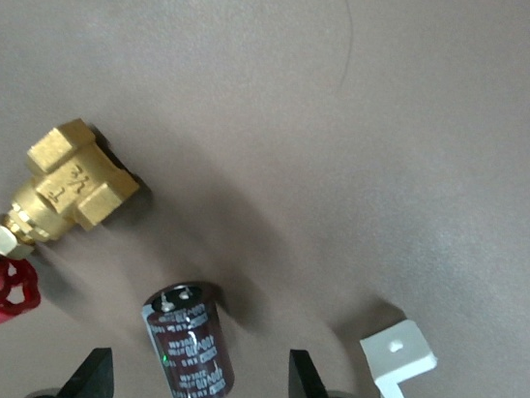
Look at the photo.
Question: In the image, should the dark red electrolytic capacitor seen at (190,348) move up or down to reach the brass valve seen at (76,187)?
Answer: Up

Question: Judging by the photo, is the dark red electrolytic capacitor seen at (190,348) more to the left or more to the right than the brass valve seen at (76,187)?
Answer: Right

